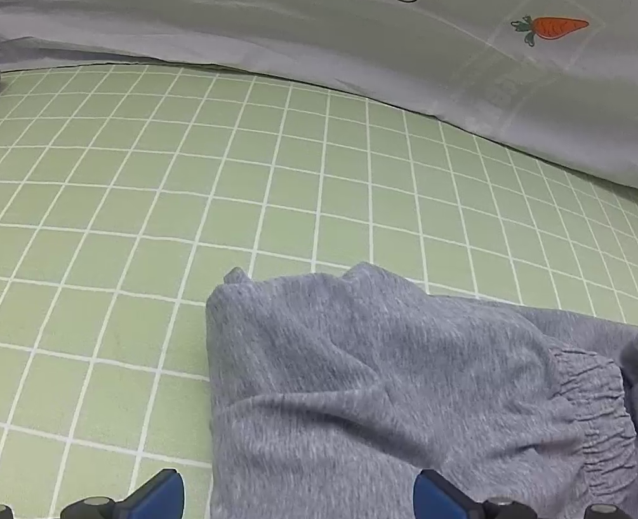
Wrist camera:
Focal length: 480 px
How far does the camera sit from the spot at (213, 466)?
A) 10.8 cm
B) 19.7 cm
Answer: B)
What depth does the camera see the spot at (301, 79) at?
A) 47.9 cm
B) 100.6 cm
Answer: A)
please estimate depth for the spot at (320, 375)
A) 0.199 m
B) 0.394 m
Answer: A)
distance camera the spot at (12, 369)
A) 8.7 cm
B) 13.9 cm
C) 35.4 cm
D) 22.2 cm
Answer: D)
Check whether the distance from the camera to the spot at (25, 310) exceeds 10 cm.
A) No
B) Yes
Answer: B)
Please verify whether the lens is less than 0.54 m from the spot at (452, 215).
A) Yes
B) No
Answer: A)
